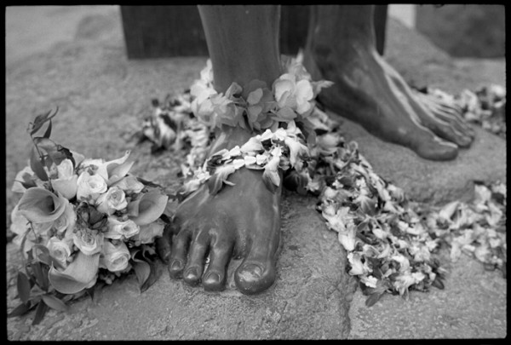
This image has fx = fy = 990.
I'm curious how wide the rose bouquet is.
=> Somewhere near 0.23 meters.
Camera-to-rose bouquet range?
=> Somewhere near 1.47 meters.
